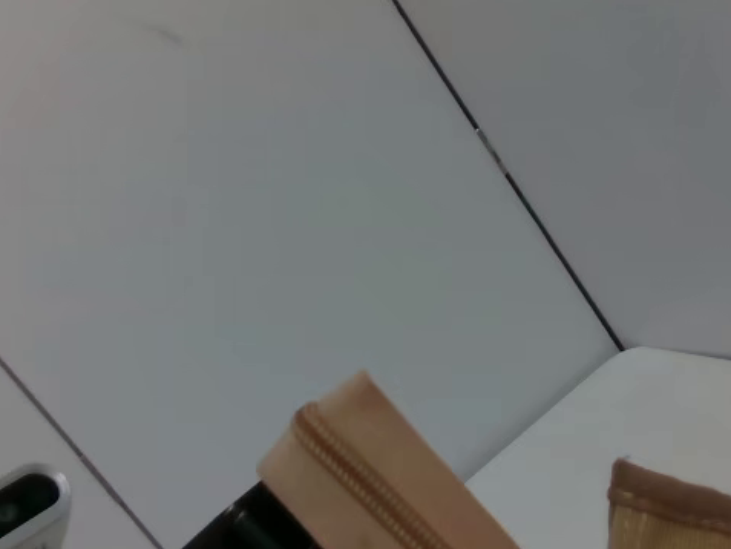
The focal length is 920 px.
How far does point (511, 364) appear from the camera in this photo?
768 mm

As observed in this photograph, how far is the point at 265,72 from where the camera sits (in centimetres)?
67.6

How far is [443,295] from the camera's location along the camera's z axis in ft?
2.437

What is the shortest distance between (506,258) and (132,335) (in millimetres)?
299

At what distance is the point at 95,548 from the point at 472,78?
0.452 meters

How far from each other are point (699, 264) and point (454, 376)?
21.7 centimetres

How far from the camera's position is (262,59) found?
674 mm

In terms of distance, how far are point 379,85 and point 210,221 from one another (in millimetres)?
163

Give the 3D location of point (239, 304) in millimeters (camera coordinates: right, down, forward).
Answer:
(-95, 23, 699)

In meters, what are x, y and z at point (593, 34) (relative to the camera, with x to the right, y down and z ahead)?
(0.139, -0.146, 0.575)

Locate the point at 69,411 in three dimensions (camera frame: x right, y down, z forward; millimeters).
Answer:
(-215, 100, 675)

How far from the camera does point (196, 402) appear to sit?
700 millimetres

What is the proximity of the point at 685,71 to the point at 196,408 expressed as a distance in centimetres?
41.3

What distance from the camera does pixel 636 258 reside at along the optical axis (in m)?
0.689

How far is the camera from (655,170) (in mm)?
610

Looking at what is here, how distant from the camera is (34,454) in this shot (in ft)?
2.205

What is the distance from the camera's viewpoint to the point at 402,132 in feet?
2.339

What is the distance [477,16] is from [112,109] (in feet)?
0.859
